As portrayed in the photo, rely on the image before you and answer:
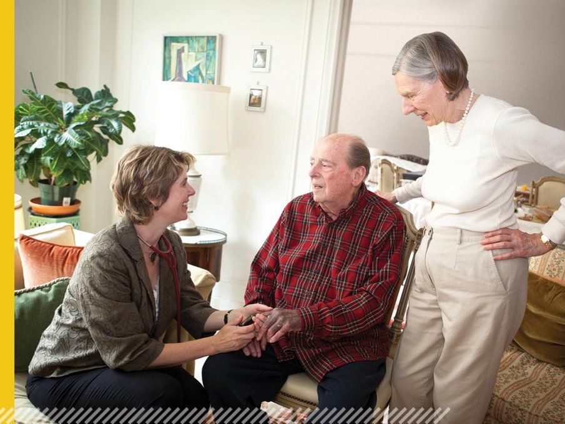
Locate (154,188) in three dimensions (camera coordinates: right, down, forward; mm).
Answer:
(-388, -72, 1490)

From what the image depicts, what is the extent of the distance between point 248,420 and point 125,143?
111 inches

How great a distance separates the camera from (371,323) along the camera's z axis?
5.46 ft

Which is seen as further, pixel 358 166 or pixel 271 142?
pixel 271 142

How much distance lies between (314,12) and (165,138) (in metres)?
1.19

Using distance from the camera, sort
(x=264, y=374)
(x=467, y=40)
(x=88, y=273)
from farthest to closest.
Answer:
(x=467, y=40) → (x=264, y=374) → (x=88, y=273)

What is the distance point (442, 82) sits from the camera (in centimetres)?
141

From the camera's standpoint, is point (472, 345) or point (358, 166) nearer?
point (472, 345)

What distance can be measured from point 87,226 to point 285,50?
7.05 ft

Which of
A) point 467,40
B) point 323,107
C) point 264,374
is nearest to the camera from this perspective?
point 264,374

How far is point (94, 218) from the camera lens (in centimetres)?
394

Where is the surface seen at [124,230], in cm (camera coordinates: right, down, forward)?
(-47, 6, 145)

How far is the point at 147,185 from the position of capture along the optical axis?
1.48 meters

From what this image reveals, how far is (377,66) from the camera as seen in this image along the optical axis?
679 cm

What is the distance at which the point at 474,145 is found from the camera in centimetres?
141

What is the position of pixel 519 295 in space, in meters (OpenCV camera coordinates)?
(0.71, 0.25, 1.47)

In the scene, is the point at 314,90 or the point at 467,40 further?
the point at 467,40

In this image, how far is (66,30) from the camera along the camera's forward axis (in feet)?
12.3

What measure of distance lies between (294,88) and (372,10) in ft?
13.8

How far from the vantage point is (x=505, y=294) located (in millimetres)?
1436

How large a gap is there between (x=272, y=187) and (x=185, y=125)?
74cm

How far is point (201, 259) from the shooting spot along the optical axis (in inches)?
119

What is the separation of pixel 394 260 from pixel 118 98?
287cm
